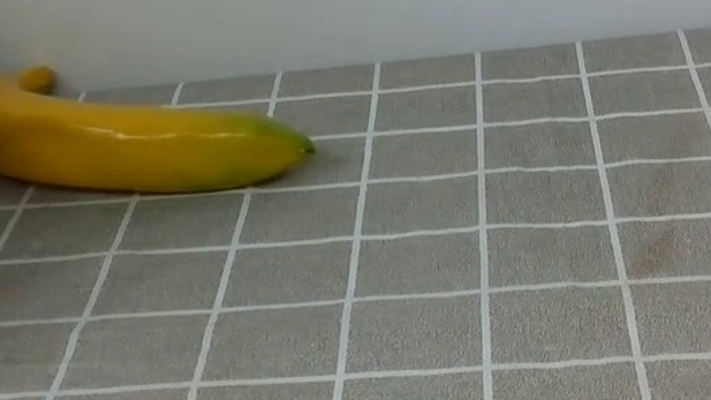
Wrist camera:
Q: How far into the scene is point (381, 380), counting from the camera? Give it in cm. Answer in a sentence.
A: The depth of point (381, 380) is 35.9 cm.
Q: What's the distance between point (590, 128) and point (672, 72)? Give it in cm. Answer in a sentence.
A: Taking depth into account, point (590, 128) and point (672, 72) are 5.2 cm apart.
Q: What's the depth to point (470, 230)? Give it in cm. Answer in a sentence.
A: The distance between the lens and point (470, 230) is 41.6 cm.
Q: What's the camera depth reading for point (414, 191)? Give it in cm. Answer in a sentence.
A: Along the camera's viewing axis, point (414, 191) is 44.3 cm out.
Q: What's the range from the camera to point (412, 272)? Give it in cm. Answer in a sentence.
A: As far as I can tell, point (412, 272) is 40.2 cm from the camera.
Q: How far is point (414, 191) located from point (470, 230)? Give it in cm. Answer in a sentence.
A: Measured point to point, point (414, 191) and point (470, 230) are 3.5 cm apart.
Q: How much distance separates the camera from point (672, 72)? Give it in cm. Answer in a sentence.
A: Point (672, 72) lies at roughly 48.9 cm from the camera.
